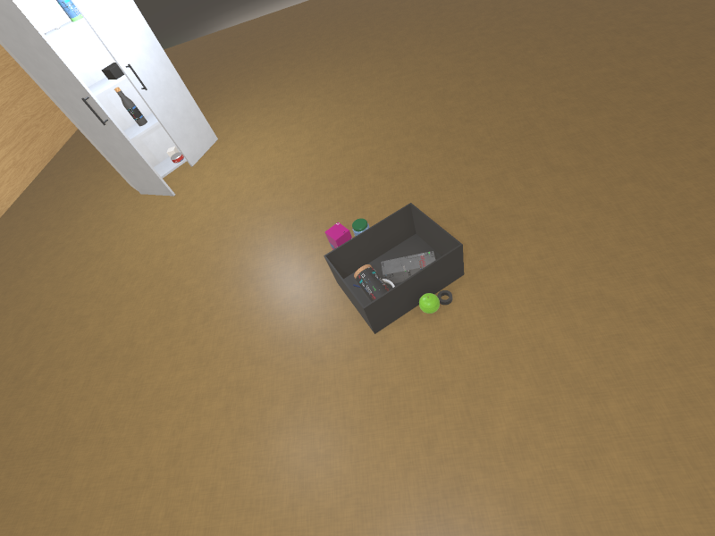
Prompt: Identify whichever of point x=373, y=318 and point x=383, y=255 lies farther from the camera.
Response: point x=383, y=255

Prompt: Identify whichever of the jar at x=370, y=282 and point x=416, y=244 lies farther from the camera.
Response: point x=416, y=244

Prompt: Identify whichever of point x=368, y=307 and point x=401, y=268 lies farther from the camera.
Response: point x=401, y=268

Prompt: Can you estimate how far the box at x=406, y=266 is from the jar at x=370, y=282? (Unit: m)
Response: 0.17 m

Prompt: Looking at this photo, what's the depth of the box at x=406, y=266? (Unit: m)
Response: 1.33 m

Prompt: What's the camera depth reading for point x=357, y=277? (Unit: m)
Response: 1.29 m

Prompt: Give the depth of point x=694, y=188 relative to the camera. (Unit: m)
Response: 1.31 m

